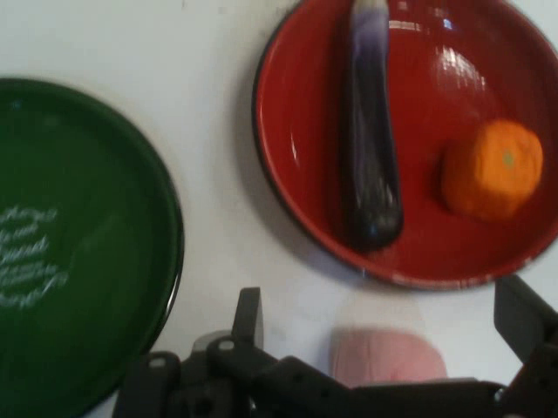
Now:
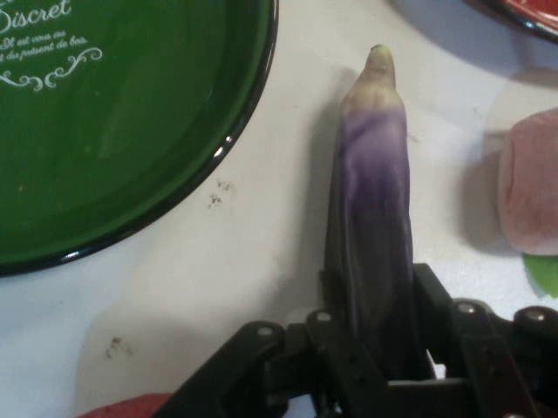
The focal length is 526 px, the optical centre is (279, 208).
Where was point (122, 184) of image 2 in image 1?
[72, 373]
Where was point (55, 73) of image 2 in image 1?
[34, 292]
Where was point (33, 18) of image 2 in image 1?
[22, 252]
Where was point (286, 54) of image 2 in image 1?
[193, 272]
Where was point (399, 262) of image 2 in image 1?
out of view
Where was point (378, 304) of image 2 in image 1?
out of view
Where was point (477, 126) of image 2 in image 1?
[324, 322]
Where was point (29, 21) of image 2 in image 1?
[19, 254]
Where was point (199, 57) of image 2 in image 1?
[131, 279]
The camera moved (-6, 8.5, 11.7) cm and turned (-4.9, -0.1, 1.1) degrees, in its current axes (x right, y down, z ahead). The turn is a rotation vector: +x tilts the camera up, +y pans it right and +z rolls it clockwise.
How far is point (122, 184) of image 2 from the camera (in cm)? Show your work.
Match in image 1: (72, 373)
Lens distortion: small
Corrected for the turn = (72, 373) rotated by (4.9, 0.1, -1.1) degrees = (80, 328)
Disparity in y = 328 - 184 = 144 px
Pixels from centre = 328 - 208 = 120 px
Depth = (focal length * move down - pixels from centre * move ahead) / disparity = (526 * 8.5 - 120 * 11.7) / 144 = (4471 - 1404) / 144 = 3067 / 144 = 21.3 cm
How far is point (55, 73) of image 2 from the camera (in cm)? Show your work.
Match in image 1: (34, 292)
Lens distortion: small
Corrected for the turn = (34, 292) rotated by (4.9, 0.1, -1.1) degrees = (39, 251)
Disparity in y = 251 - 73 = 178 px
Pixels from centre = 251 - 208 = 43 px
Depth = (focal length * move down - pixels from centre * move ahead) / disparity = (526 * 8.5 - 43 * 11.7) / 178 = (4471 - 503.1) / 178 = 3967.9 / 178 = 22.3 cm
